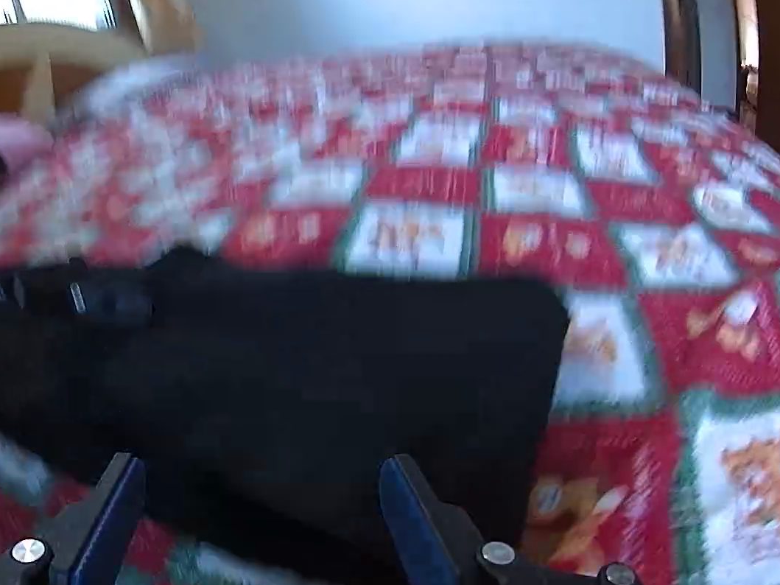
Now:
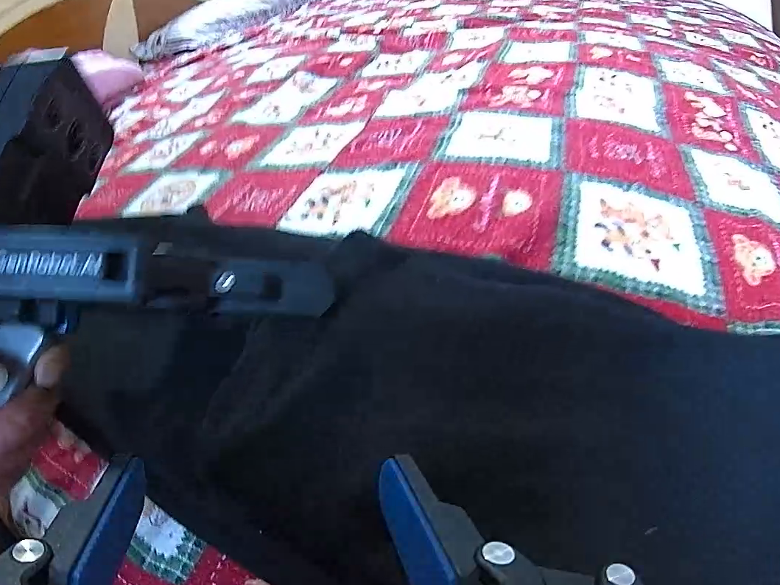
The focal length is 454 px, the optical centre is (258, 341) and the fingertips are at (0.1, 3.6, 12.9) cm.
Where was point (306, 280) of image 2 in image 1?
[131, 297]
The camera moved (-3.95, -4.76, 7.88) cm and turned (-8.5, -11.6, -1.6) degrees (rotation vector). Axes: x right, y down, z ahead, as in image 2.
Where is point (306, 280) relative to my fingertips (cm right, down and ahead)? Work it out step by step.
Match in image 1: (131, 297)
Lens distortion: too large to triangulate
Depth by eye ≈ 15.7 cm
Right of the camera = (x - centre x) × depth / focal length = (306 - 258) × 15.7 / 454 = 1.7 cm
Down from the camera = (y - centre y) × depth / focal length = (280 - 341) × 15.7 / 454 = -2.1 cm
From the fingertips = (right, down, depth) - fingertips = (1.7, -2.1, 15.7) - (0.1, 3.6, 12.9) = (1.6, -5.7, 2.8) cm
Would closing now pinch that exact spot? no
